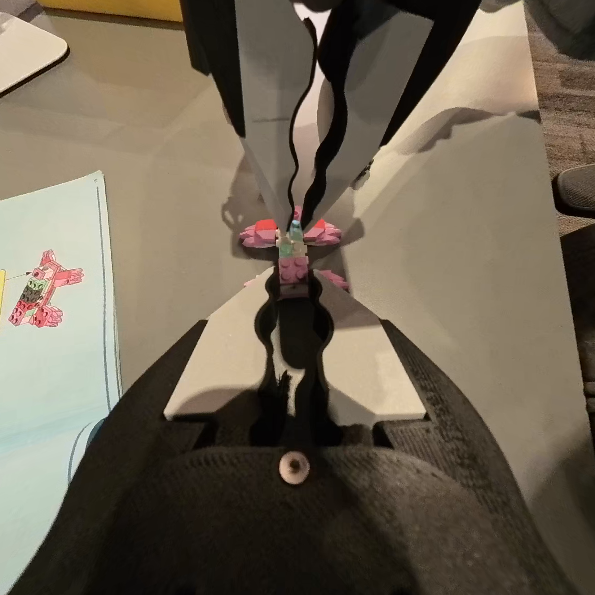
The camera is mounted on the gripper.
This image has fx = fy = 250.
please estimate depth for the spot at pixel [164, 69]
26.3 centimetres
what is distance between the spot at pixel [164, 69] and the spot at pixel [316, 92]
16.5 centimetres
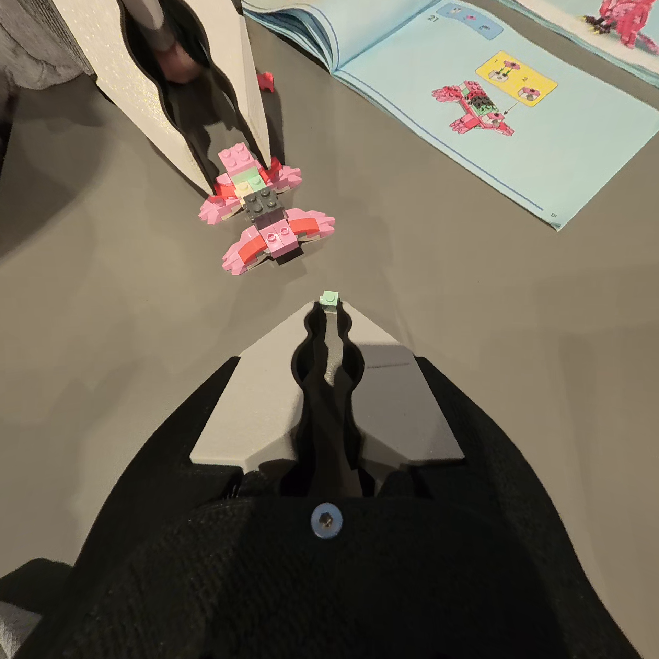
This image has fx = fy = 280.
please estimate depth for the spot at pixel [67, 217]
18.2 centimetres
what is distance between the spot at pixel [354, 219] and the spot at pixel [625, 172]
17.2 centimetres
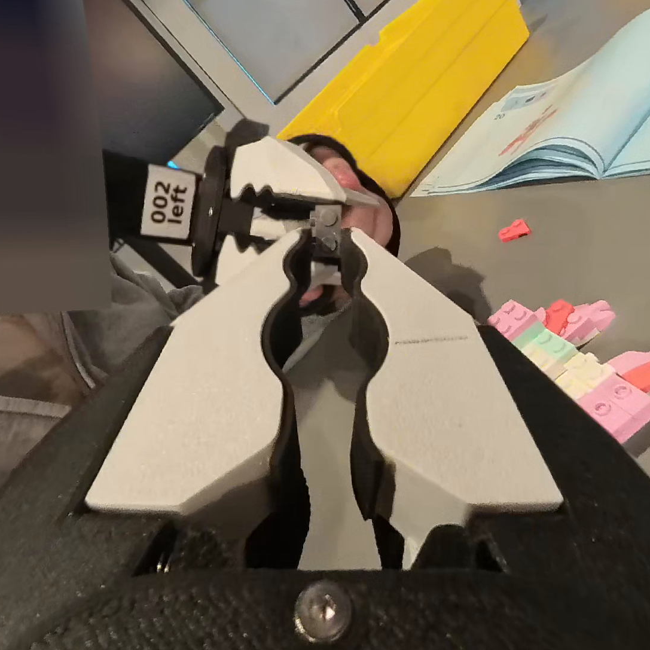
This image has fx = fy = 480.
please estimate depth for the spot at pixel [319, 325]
37.9 centimetres
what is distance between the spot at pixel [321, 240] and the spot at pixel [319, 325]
23.8 centimetres
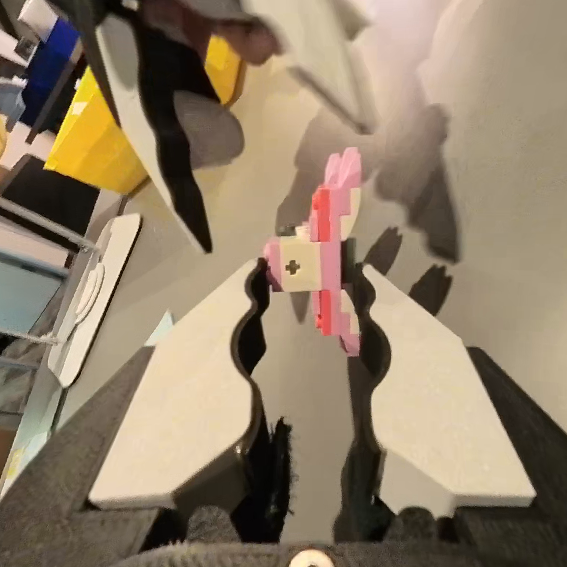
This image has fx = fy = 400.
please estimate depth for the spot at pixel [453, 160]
18.7 centimetres
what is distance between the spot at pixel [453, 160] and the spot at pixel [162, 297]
28.5 centimetres
